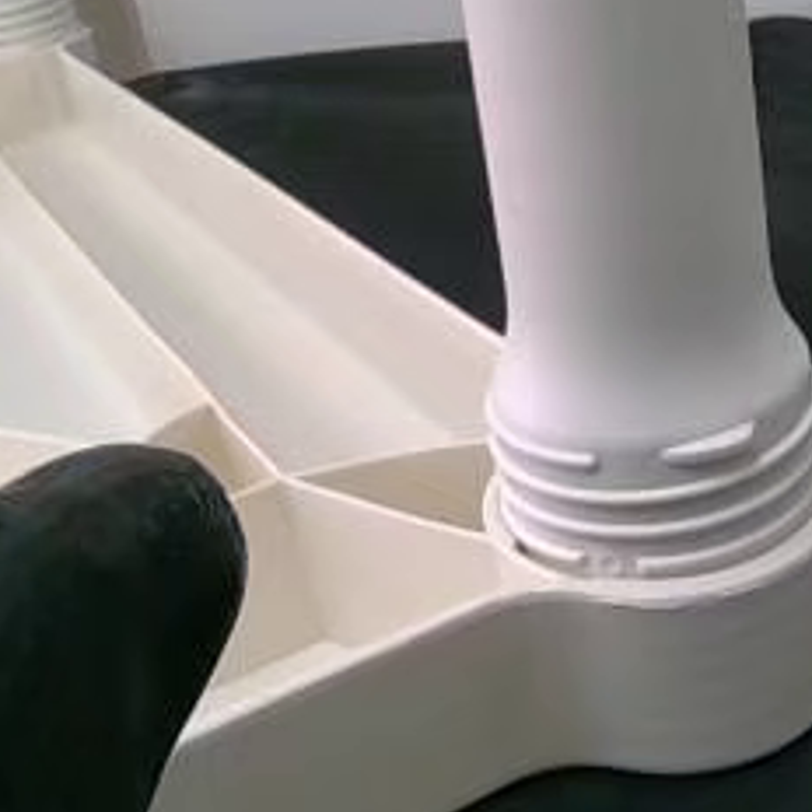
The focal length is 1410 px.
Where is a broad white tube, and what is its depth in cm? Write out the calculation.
Pixel: (656, 414)
Endpoints: (474, 56), (742, 28)
Apparent size = √((742 - 474)² + (56 - 28)²) = 269 px
True size ≈ 3.5 cm
Distance = focal length × true size / apparent size = 1410 × 3.5 / 269 = 18.3 cm
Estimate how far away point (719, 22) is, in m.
0.178
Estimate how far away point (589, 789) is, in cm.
19.6
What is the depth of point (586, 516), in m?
0.196
